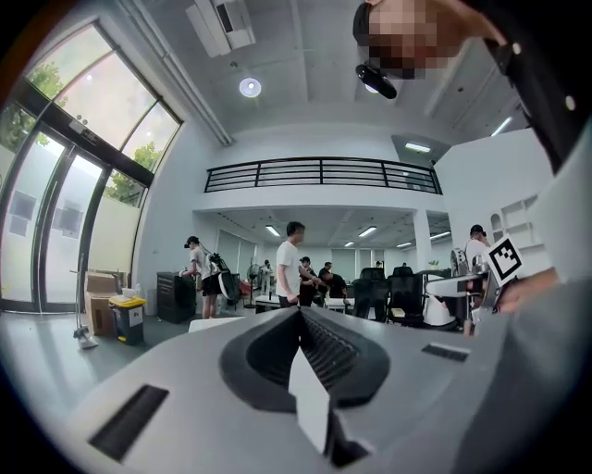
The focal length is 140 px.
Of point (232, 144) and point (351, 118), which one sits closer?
point (351, 118)

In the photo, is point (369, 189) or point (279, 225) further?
point (279, 225)

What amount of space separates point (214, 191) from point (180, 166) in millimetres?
1055

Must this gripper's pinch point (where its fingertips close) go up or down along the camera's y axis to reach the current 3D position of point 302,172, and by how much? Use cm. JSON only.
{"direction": "up", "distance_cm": 159.6}

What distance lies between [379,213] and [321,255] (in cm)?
323.4

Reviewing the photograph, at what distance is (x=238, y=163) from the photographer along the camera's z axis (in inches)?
136.37

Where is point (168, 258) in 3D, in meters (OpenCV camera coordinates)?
(-2.822, 0.461, 2.424)

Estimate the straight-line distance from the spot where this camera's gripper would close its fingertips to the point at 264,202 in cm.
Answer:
296.7

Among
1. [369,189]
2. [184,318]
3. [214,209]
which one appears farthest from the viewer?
[214,209]

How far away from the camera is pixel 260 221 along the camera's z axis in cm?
464.2

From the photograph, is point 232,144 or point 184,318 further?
point 232,144

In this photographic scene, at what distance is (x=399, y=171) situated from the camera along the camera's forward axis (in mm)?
2850

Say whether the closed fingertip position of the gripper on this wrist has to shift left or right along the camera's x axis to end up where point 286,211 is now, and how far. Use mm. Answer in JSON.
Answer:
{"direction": "left", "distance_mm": 305}

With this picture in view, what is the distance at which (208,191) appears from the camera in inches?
134.36

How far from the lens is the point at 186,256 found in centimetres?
292.6

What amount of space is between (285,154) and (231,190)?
1.652 metres

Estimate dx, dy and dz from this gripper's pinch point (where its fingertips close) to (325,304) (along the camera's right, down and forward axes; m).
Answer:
(0.520, 1.203, 2.366)

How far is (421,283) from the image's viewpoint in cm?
179.7

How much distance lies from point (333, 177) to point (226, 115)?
4.225m

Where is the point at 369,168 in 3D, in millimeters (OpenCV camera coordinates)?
(1734, -1654, 2942)

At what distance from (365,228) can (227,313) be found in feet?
16.414

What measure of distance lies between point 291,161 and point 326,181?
1.002m

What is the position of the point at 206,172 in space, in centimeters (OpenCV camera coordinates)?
(-263.5, -190.3, 345.0)

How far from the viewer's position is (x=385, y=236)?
5.254 metres

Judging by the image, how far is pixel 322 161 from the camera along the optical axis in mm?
3076

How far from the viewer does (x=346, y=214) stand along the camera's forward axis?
3.421 meters

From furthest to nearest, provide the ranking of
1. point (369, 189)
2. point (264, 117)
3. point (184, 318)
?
point (264, 117) > point (369, 189) > point (184, 318)
